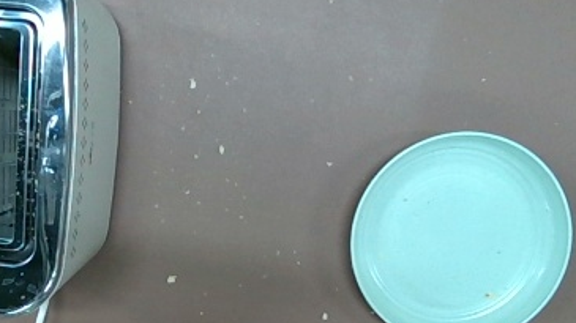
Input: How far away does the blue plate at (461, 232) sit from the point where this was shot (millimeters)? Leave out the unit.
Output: 562
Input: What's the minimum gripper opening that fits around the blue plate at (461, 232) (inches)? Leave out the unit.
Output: 7.8
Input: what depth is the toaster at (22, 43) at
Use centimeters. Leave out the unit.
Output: 38.0
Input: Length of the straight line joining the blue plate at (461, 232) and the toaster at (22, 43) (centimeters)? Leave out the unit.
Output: 41.3
